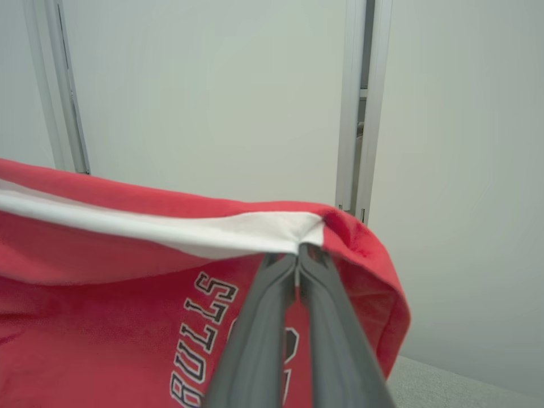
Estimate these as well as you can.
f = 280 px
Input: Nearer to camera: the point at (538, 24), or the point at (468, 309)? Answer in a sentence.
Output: The point at (538, 24) is closer.
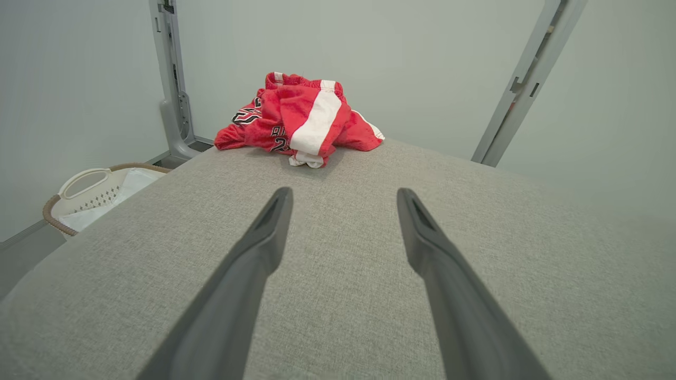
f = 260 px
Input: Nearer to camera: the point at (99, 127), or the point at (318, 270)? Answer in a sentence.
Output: The point at (318, 270) is closer.
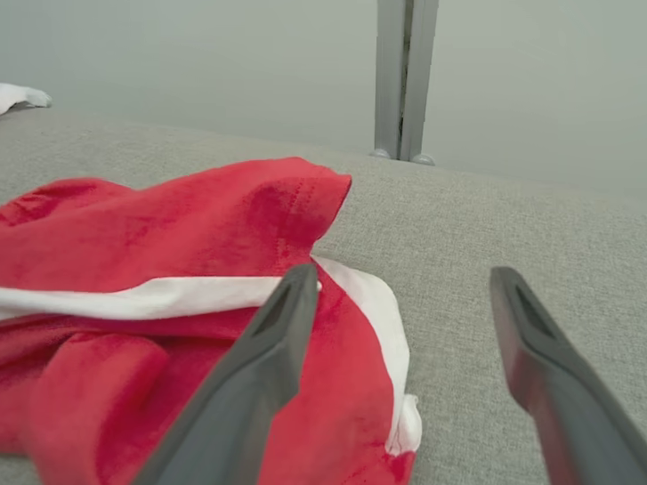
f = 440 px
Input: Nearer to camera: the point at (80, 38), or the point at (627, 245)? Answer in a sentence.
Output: The point at (627, 245) is closer.
